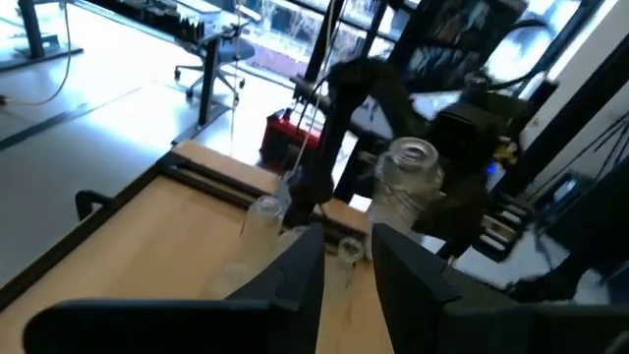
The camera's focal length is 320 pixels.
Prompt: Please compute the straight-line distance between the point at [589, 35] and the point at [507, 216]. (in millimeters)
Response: Roughly 3287 mm

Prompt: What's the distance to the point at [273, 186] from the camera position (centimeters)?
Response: Roughly 88.4 cm

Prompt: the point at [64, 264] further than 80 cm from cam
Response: No

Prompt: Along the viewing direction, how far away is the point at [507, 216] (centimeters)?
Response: Roughly 28.9 cm

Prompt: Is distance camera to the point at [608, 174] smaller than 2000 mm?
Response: No

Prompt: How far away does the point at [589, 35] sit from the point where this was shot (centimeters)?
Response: Roughly 256.4 cm

